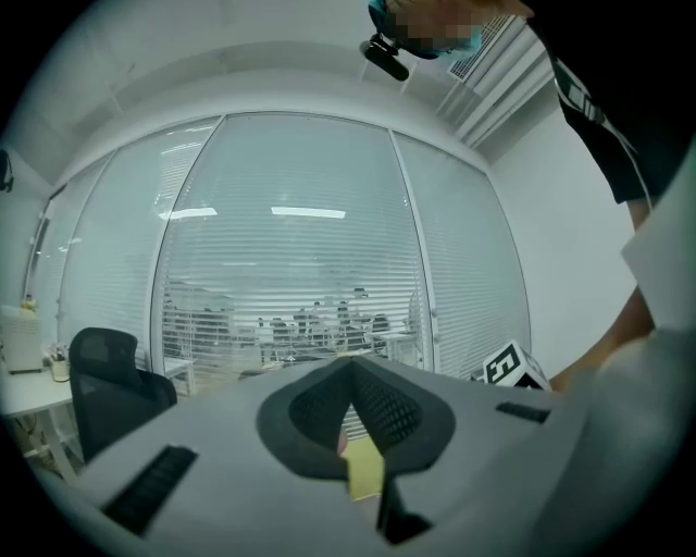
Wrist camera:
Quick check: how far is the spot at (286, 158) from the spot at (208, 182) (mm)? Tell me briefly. I get 357 mm.
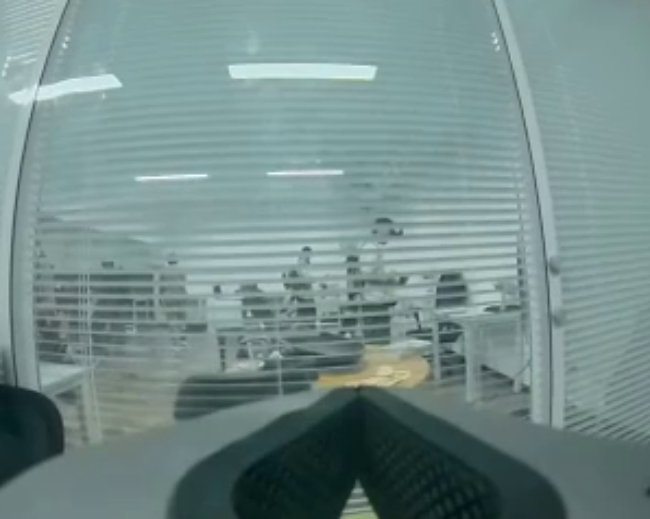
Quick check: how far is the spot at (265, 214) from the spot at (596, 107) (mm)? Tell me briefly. I get 834 mm.
